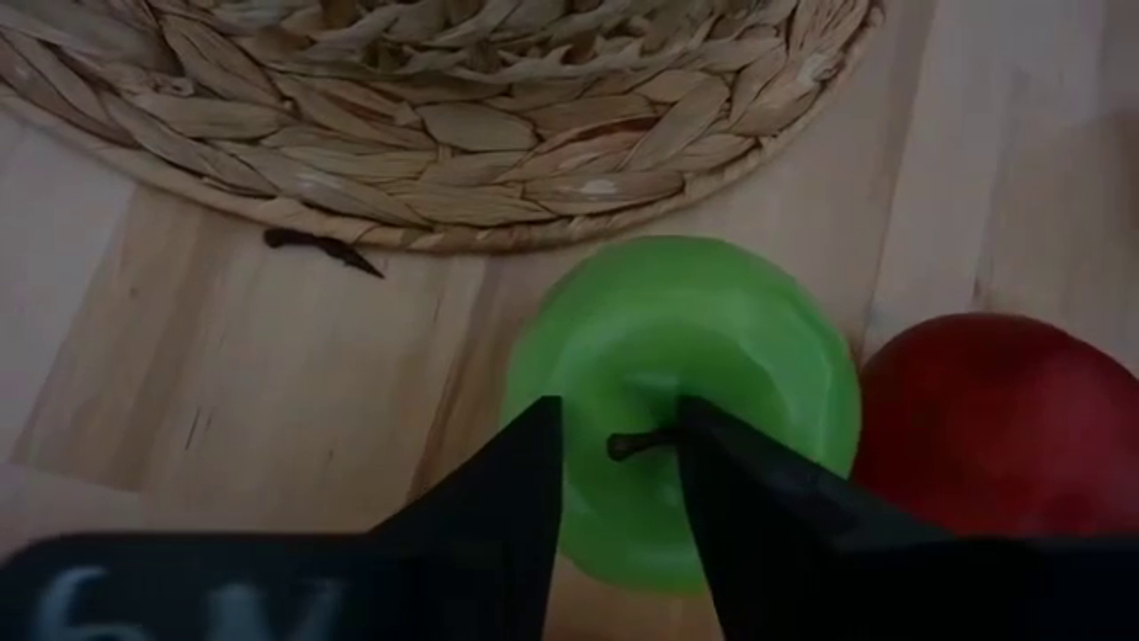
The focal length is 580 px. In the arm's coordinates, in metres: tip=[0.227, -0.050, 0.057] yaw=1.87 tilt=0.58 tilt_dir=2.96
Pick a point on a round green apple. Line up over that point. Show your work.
Round green apple: pixel (677, 401)
Where the gripper would land: (627, 426)
Offset right in the picture ≈ 0.007 m
Offset up in the picture ≈ 0.004 m
Picture right, in the arm's axes = (cos(yaw), sin(yaw)) = (cos(1.87), sin(1.87)) = (-0.295, 0.956)
Picture up, in the arm's axes = (-sin(yaw), cos(yaw)) = (-0.956, -0.295)
Move = offset right * picture right + offset up * picture up = 0.007 * (-0.295, 0.956) + 0.004 * (-0.956, -0.295) = (-0.006, 0.006) m
Goal = tip + move = (0.227, -0.050) + (-0.006, 0.006) = (0.221, -0.044) m
Length of the move = sqrt((-0.006)^2 + 0.006^2) = 0.008 m
Already lined up (within 0.02 m)? 0.008 < 0.02, so yes
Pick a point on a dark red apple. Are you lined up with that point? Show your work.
Dark red apple: pixel (997, 419)
Where the gripper would land: (627, 426)
Offset right in the picture ≈ 0.105 m
Offset up in the picture ≈ 0.001 m
Picture right, in the arm's axes = (cos(yaw), sin(yaw)) = (cos(1.87), sin(1.87)) = (-0.295, 0.956)
Picture up, in the arm's axes = (-sin(yaw), cos(yaw)) = (-0.956, -0.295)
Move = offset right * picture right + offset up * picture up = 0.105 * (-0.295, 0.956) + 0.001 * (-0.956, -0.295) = (-0.032, 0.100) m
Goal = tip + move = (0.227, -0.050) + (-0.032, 0.100) = (0.195, 0.050) m
Length of the move = sqrt((-0.032)^2 + 0.100^2) = 0.105 m
Lined up (within 0.02 m)? 0.105 >= 0.02, so no
